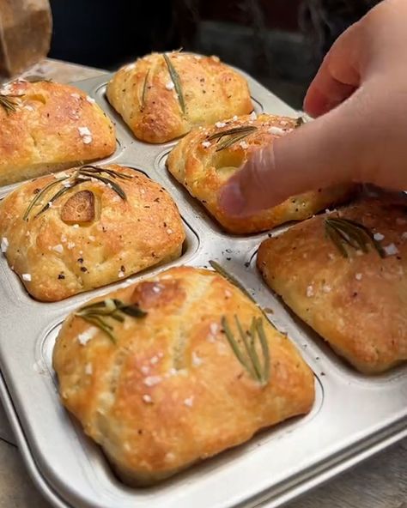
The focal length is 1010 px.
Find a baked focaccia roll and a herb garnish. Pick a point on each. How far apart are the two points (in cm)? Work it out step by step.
Baked focaccia roll: pixel (177, 372), depth ≈ 30.3 cm
Herb garnish: pixel (77, 181), depth ≈ 37.6 cm
Gap across the image ≈ 7.4 cm
Depth gap = 37.6 - 30.3 = 7.3 cm
Distance = √(gap across the image² + depth gap²) = √(7.4² + 7.3²) = 10.4 cm
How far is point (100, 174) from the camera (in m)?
0.381
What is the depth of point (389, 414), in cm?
31.4
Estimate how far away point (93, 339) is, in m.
0.315
